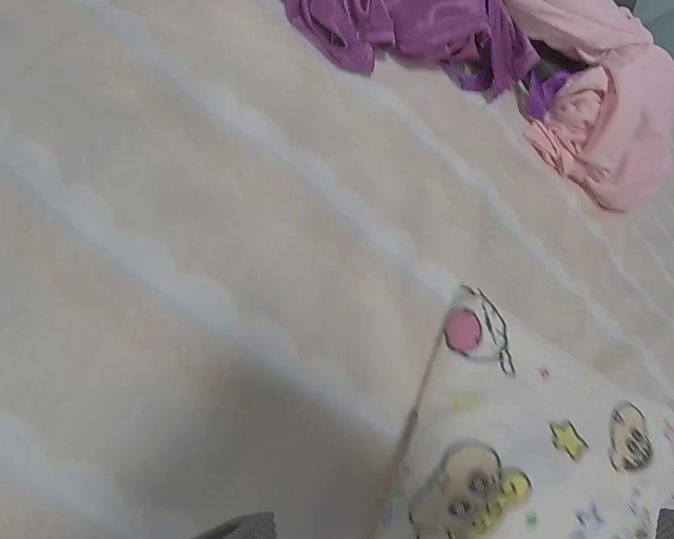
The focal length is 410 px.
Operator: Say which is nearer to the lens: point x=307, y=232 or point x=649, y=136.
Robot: point x=307, y=232
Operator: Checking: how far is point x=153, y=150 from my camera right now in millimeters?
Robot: 168
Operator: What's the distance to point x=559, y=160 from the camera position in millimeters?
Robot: 300
